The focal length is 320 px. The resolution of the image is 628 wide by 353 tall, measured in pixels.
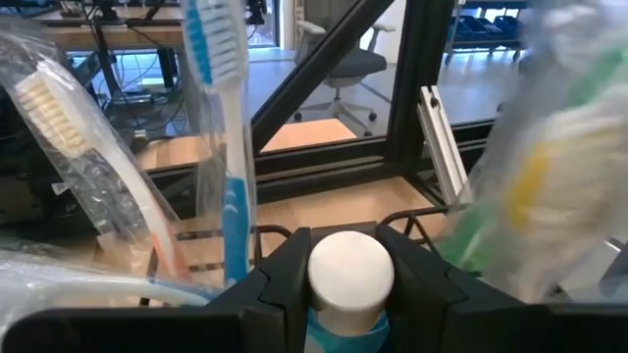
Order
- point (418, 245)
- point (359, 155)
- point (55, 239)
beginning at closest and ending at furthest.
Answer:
point (418, 245) < point (55, 239) < point (359, 155)

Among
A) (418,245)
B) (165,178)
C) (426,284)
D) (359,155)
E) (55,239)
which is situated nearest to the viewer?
(426,284)

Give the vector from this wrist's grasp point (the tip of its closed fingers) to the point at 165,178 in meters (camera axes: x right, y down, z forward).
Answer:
(-0.164, -0.020, 0.214)

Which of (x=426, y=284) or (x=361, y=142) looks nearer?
(x=426, y=284)

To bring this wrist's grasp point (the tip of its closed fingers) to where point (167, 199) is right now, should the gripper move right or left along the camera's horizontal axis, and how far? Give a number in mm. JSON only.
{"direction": "left", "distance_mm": 151}

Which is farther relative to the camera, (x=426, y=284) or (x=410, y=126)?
(x=410, y=126)

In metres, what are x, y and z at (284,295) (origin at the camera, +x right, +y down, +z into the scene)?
(-0.006, 0.022, 0.061)

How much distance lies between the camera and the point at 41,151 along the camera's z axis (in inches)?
9.31

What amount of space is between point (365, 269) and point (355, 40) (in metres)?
0.237

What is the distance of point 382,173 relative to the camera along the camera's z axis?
366 mm

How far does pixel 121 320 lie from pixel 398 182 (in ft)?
1.138

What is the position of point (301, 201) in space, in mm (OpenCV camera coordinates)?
(-15, 23, 329)

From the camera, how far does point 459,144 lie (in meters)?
0.397

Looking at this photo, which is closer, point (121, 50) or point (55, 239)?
point (55, 239)

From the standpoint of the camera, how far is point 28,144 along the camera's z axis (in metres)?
0.229

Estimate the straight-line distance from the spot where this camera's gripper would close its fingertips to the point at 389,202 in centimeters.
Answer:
22.9

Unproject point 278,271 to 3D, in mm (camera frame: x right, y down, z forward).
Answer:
(-9, 21, 71)

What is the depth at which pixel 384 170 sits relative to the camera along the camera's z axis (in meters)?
0.365

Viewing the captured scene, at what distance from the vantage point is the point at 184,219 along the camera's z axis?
0.304 m

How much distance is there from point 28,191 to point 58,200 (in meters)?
0.020

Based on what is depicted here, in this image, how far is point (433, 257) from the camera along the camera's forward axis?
80 mm

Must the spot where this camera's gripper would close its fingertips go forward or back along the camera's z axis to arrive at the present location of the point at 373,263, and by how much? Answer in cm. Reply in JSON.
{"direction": "back", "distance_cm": 2.6}

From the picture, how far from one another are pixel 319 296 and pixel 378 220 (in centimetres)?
23.5

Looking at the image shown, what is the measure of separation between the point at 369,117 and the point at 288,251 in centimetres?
264.3

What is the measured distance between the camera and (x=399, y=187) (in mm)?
352

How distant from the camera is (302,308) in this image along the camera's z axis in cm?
7.6

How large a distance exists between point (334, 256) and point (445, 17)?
0.284m
